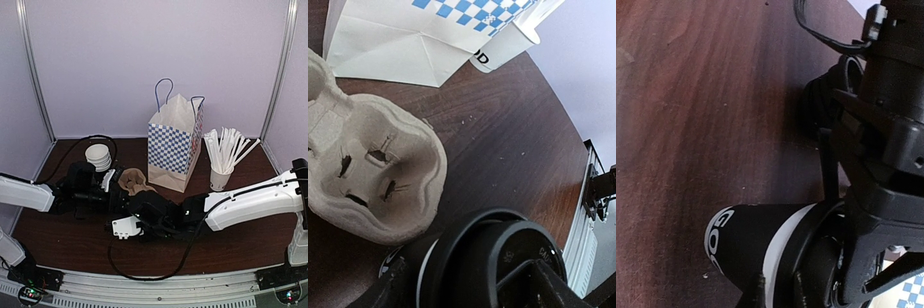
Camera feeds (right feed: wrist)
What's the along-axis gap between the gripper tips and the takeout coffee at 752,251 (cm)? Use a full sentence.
Along the tool axis, the takeout coffee at 752,251 sits beyond the tool tip by 2.4 centimetres.
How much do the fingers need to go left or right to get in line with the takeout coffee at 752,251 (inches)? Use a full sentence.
The side-to-side move that centers the gripper on the takeout coffee at 752,251 is 0.6 inches left.
